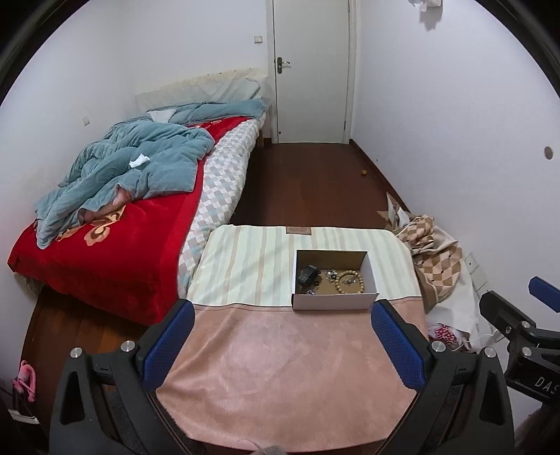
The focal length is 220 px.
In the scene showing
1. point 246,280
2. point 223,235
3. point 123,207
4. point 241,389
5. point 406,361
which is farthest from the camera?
point 123,207

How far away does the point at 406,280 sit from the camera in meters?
0.504

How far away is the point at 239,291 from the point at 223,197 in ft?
1.370

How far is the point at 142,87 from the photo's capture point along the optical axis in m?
1.667

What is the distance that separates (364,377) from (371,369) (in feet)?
0.081

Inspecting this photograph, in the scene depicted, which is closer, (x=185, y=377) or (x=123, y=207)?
(x=185, y=377)

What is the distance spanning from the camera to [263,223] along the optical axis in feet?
4.506

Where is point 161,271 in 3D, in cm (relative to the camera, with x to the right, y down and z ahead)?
(-31.8, 9.0, 50.1)

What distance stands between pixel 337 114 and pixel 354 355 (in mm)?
2488

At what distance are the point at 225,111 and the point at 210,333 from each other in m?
1.832

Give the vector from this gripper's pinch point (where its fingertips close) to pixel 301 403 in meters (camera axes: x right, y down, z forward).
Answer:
(0.038, 0.279, 0.185)

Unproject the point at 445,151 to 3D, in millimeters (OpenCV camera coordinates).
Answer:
(885, -466, 844)

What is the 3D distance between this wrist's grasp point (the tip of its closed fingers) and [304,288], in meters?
0.388

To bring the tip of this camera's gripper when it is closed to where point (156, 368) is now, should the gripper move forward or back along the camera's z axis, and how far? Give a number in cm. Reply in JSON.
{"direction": "back", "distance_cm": 6.6}

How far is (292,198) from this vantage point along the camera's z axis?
156.5cm

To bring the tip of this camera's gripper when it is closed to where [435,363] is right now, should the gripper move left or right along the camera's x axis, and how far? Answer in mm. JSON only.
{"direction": "right", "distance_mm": 59}

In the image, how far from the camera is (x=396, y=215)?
3.439 feet

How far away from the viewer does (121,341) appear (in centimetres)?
75.3

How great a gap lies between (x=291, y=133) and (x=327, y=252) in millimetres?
2235

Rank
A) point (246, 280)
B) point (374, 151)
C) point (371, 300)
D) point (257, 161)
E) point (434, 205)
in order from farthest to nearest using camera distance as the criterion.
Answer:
1. point (257, 161)
2. point (374, 151)
3. point (434, 205)
4. point (246, 280)
5. point (371, 300)

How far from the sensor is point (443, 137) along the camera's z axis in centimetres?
83.0

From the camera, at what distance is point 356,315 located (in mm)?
449

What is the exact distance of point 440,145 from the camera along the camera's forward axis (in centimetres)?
87.4

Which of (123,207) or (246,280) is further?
(123,207)

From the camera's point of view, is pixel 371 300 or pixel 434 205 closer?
pixel 371 300

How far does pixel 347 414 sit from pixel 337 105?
261.1cm

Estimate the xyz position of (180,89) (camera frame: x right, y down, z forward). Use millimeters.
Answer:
(-1107, -1617, 1749)
